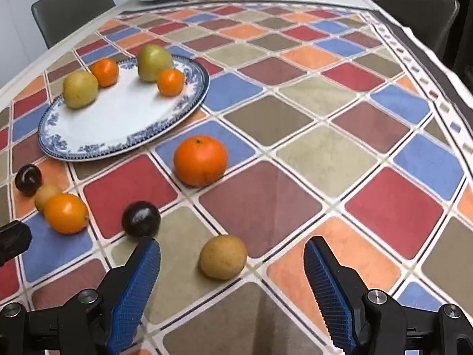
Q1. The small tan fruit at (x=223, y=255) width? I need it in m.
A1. 0.027 m

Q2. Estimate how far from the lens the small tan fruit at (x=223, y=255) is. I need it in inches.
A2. 5.9 in

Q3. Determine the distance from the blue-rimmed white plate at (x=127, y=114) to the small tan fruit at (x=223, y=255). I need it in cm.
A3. 21.1 cm

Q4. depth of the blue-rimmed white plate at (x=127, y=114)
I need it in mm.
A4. 294 mm

